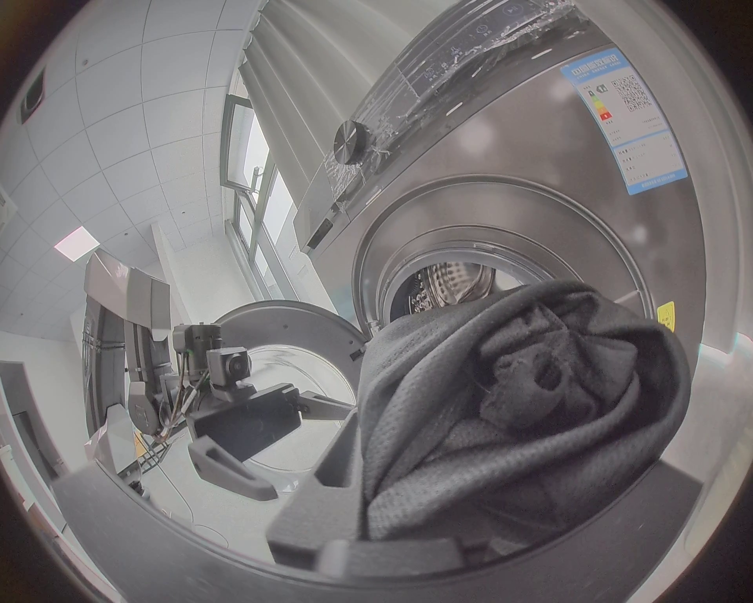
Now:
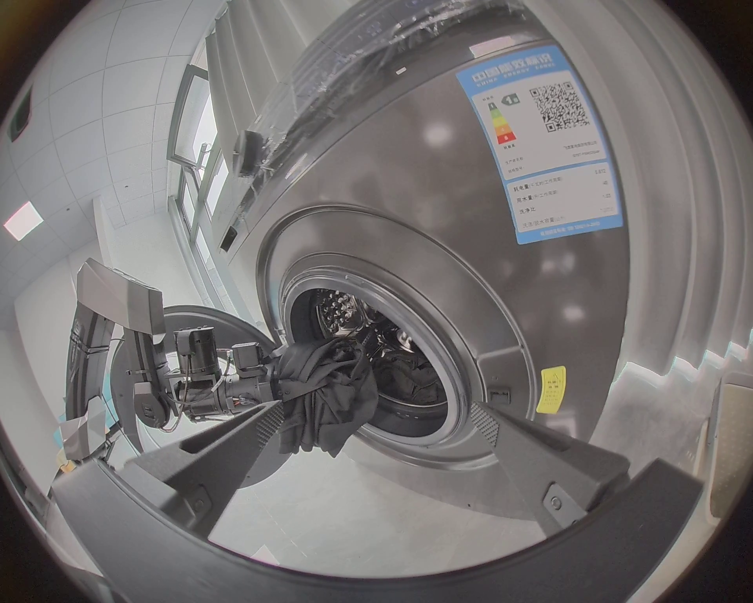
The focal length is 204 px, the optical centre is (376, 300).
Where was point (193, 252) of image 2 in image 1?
[252, 269]
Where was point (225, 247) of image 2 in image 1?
[312, 245]
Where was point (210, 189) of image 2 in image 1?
[265, 209]
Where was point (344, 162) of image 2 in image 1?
[473, 137]
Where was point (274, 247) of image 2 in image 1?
[381, 231]
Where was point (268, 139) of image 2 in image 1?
[379, 125]
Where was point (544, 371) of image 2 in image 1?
[659, 309]
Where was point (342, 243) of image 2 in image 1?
[468, 214]
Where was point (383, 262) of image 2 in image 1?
[514, 226]
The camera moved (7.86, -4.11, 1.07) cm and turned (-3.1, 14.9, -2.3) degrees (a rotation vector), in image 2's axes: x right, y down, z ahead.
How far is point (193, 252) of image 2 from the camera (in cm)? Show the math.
Same point in image 1: (252, 269)
Lens distortion: too large to triangulate
Depth: about 268.5 cm
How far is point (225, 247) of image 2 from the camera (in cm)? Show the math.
Same point in image 1: (312, 245)
Lens distortion: too large to triangulate
Depth: about 35.5 cm
